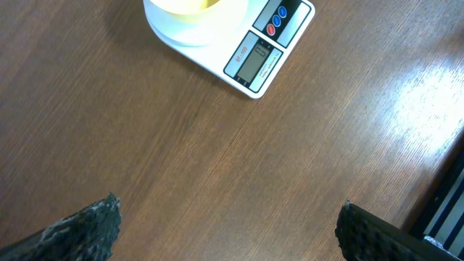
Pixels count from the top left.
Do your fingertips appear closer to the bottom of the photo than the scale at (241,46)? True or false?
True.
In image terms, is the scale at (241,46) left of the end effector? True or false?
False.
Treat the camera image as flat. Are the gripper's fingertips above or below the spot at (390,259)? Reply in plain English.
In the camera image, the gripper's fingertips are above the spot at (390,259).
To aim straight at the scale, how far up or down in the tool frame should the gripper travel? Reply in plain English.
Offset is 3.5 cm up.
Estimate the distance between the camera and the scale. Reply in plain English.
Its depth is about 31.5 cm.
